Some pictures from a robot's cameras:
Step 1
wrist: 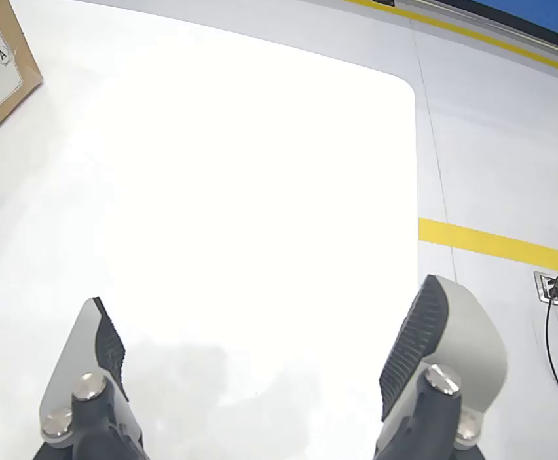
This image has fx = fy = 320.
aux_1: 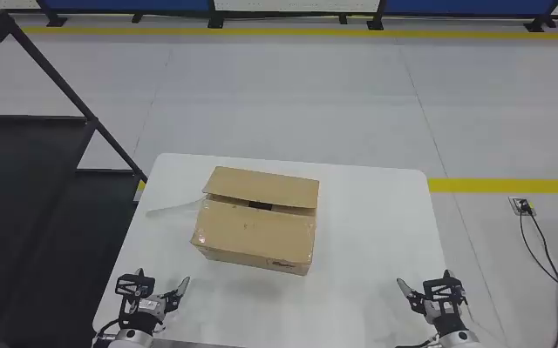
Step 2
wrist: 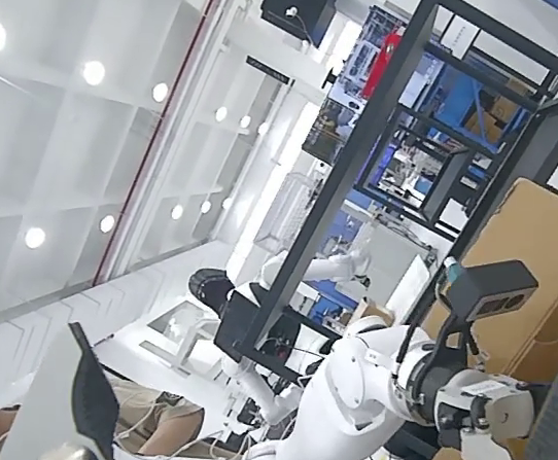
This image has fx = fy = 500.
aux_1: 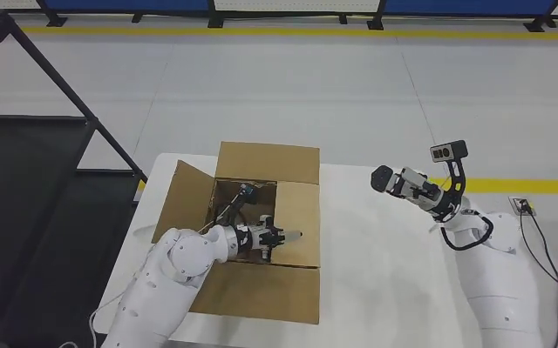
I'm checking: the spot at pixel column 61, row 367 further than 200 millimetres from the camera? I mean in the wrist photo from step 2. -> no
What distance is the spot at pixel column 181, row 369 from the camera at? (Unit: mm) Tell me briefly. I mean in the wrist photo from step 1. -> Close to 203 millimetres.
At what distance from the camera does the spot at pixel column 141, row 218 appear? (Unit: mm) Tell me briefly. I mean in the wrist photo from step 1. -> 260 millimetres or so.
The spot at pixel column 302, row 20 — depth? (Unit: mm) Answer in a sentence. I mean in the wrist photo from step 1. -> It's about 1706 millimetres away.
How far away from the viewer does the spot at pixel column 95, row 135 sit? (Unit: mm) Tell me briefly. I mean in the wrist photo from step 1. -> 300 millimetres or so.
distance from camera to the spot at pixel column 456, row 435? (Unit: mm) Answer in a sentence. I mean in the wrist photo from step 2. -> It's about 354 millimetres away.
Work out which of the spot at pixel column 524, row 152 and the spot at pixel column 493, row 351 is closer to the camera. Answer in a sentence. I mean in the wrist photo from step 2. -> That would be the spot at pixel column 493, row 351.
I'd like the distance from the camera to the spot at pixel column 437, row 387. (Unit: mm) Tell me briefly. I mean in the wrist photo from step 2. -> Looks like 382 millimetres.
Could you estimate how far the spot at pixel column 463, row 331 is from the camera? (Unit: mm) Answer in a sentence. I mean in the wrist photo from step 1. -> The spot at pixel column 463, row 331 sits about 78 millimetres away.
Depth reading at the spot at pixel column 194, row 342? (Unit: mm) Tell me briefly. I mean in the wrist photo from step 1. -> Maybe 214 millimetres.
